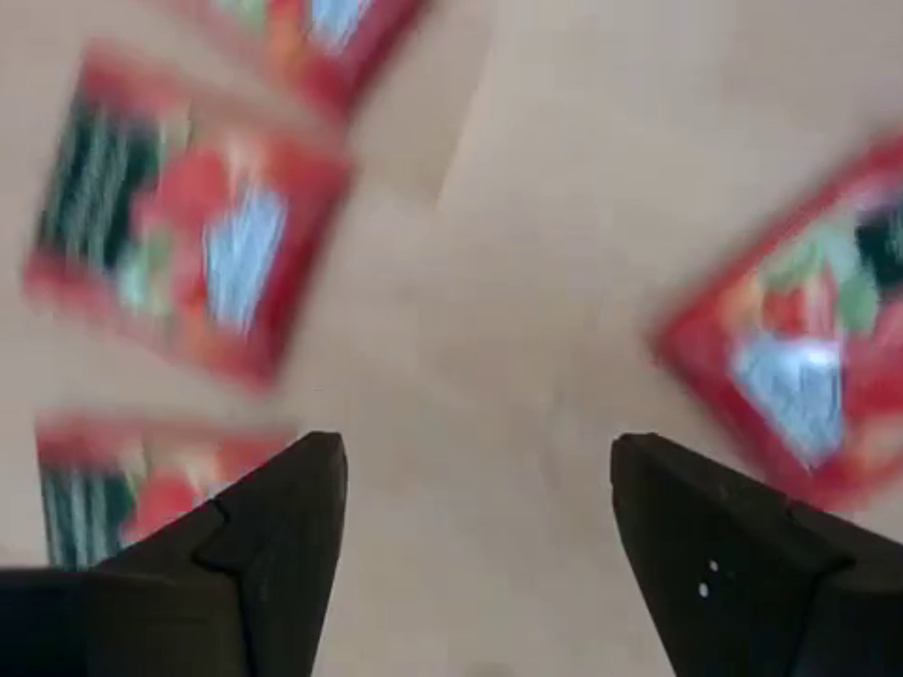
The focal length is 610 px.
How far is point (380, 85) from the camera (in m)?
0.151
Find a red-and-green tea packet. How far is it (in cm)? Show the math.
Position in the image: (194, 196)
Edge pixels: (56, 168), (311, 268)
Size in the image = sqrt((311 - 56)^2 + (268 - 168)^2) = 274 px
Actual size ≈ 7.5 cm
Depth = focal length * actual size / size in the image = 610 * 7.5 / 274 = 16.7 cm
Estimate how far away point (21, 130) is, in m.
0.164
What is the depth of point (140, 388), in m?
0.171
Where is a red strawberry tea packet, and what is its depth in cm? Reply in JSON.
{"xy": [841, 348], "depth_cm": 14.9}
